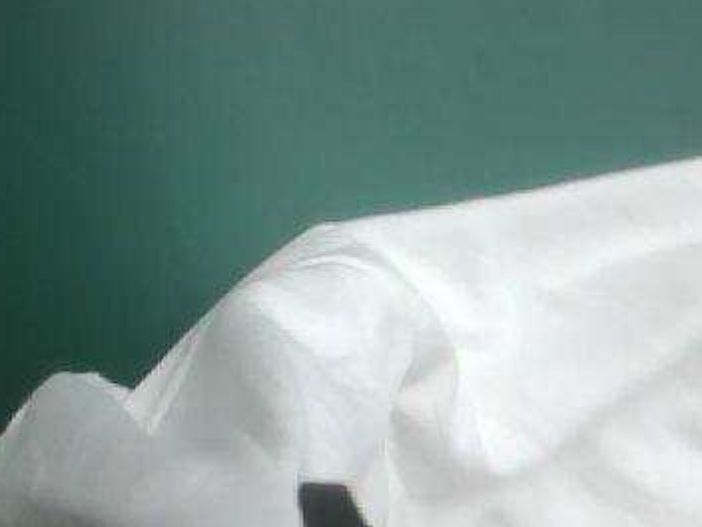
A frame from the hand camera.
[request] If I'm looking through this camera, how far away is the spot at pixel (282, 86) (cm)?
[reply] About 29.1 cm.
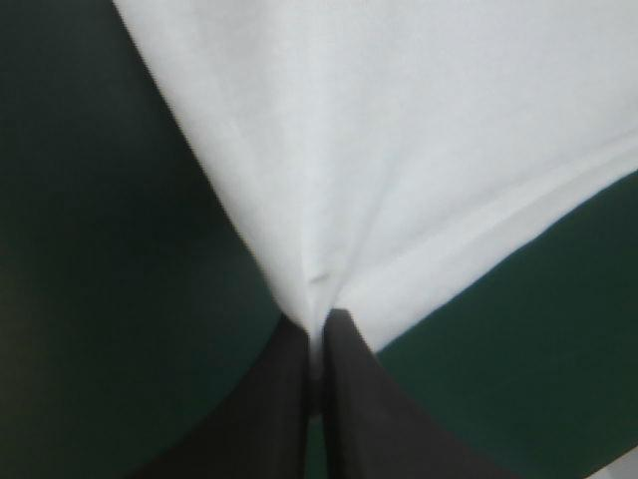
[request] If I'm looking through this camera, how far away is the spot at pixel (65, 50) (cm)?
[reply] About 22.0 cm.
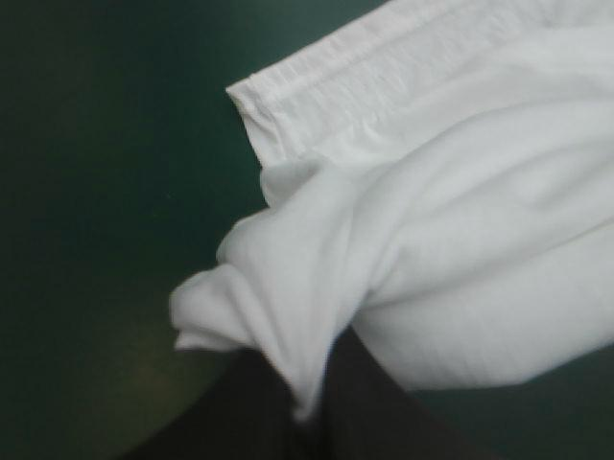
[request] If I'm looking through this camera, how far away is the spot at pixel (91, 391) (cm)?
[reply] About 26.8 cm.
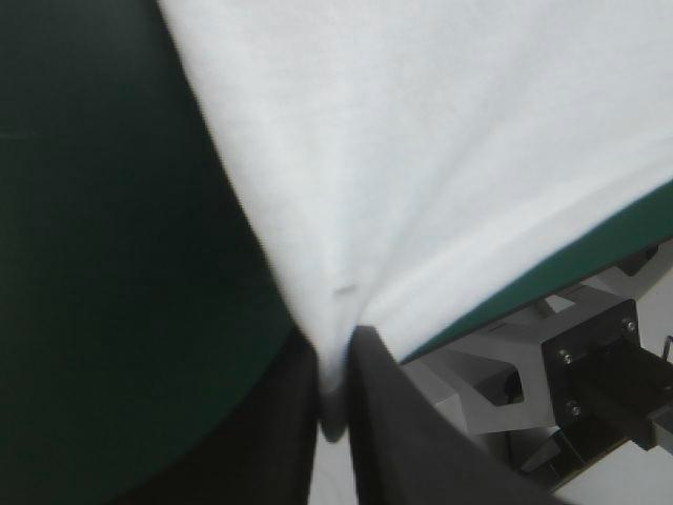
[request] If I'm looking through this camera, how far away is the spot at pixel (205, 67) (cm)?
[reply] About 15.2 cm.
